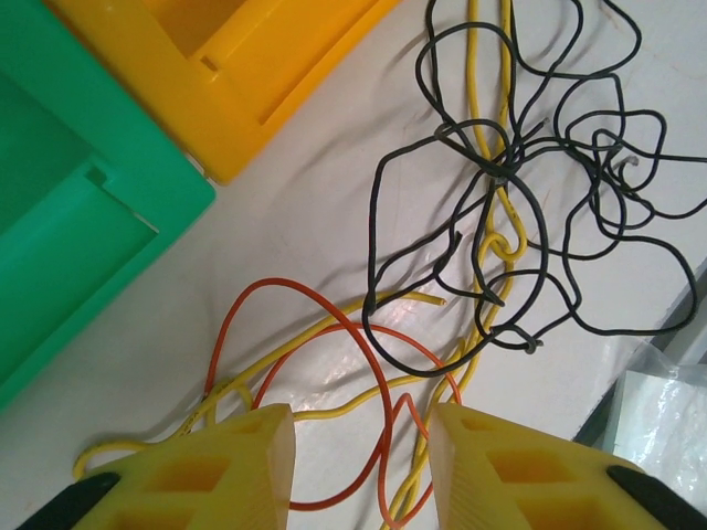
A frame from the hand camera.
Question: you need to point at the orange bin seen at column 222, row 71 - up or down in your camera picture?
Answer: Shift up.

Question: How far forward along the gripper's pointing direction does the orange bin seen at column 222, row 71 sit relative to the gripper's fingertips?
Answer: Approximately 0.9 inches.

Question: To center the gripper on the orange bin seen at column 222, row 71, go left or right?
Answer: The orange bin seen at column 222, row 71? left.

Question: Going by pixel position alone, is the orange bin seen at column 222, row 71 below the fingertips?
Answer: No.

